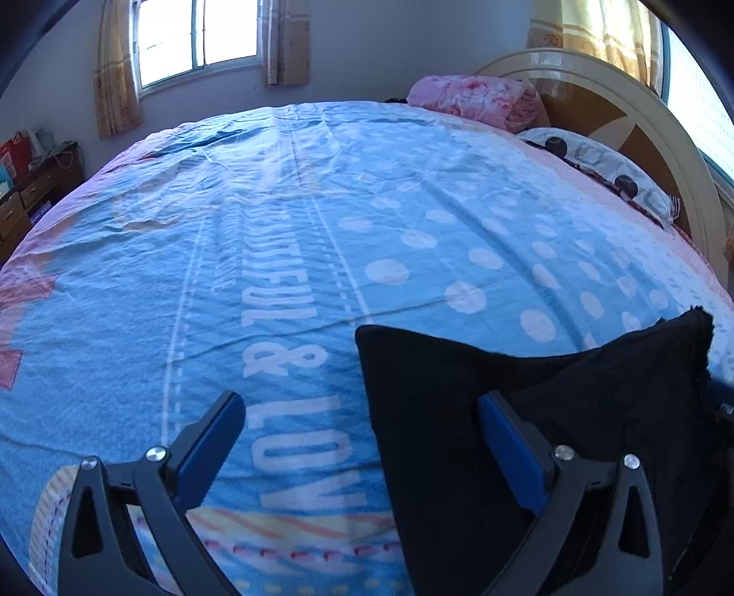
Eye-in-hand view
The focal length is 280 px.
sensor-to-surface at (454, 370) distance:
11.5 cm
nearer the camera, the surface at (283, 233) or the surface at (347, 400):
The surface at (347, 400)
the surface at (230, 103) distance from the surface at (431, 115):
153.4 cm
